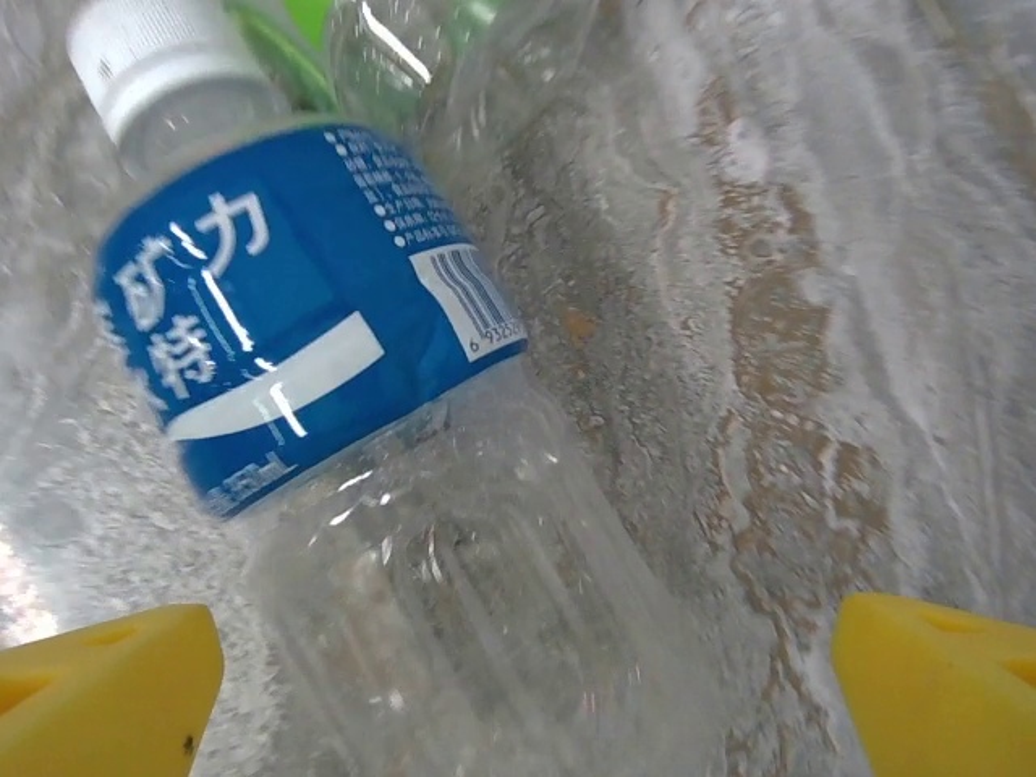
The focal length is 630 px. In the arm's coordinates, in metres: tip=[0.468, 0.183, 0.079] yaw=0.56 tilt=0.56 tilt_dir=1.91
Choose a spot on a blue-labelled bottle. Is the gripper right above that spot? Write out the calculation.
Blue-labelled bottle: at (308, 324)
Going straight down, the gripper lands at: (492, 562)
Error right in the image ≈ -0.030 m
Error up in the image ≈ 0.044 m
Image right, in the arm's axes = (cos(yaw), sin(yaw)) = (cos(0.56), sin(0.56)) = (0.847, 0.531)
Image up, in the arm's axes = (-sin(yaw), cos(yaw)) = (-0.531, 0.847)
Move = error right * image right + error up * image up = -0.030 * (0.847, 0.531) + 0.044 * (-0.531, 0.847) = (-0.049, 0.021) m
New position = tip + move = (0.468, 0.183) + (-0.049, 0.021) = (0.419, 0.204) m
Distance to move = sqrt((-0.049)^2 + 0.021^2) = 0.053 m
Lined up (within 0.02 m)? 0.053 >= 0.02, so no
